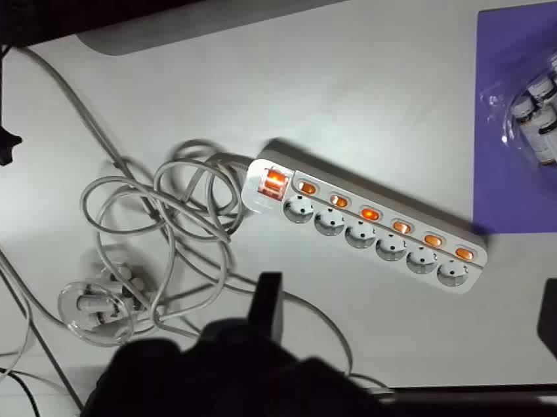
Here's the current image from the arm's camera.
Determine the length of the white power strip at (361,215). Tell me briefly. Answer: Estimated 31.3 cm.
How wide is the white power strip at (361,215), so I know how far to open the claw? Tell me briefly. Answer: 9.0 cm, roughly.
